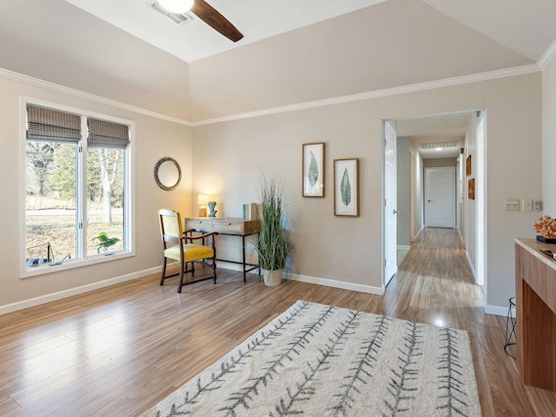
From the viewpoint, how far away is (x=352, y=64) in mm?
3224

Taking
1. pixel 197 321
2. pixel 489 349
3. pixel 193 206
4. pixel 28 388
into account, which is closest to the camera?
pixel 28 388

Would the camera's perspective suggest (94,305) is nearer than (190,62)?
Yes

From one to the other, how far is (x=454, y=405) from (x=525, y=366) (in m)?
0.63

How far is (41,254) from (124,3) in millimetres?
2832

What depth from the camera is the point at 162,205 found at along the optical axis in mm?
4610

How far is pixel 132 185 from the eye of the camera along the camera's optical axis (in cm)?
415

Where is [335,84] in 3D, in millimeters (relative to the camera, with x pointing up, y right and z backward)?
(1523, 704, -3566)

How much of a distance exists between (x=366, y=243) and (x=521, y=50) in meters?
2.39

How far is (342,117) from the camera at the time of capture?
12.5ft

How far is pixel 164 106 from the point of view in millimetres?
4369

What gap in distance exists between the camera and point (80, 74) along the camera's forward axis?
10.7ft

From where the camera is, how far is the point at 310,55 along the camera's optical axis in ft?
10.5

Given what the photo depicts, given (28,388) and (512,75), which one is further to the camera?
(512,75)

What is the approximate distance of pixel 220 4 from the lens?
2.54m

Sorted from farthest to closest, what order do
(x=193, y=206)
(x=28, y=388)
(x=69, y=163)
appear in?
(x=193, y=206) > (x=69, y=163) > (x=28, y=388)

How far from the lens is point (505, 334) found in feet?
8.27

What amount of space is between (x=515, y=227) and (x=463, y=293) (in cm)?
108

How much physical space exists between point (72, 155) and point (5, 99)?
2.77 ft

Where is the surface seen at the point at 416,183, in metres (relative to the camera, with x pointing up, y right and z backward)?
(0.73, 3.99, -8.40)

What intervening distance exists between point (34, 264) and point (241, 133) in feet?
10.3

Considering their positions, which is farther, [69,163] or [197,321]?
[69,163]

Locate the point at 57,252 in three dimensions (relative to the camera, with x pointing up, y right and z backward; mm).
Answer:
(-529, -2662, -3456)
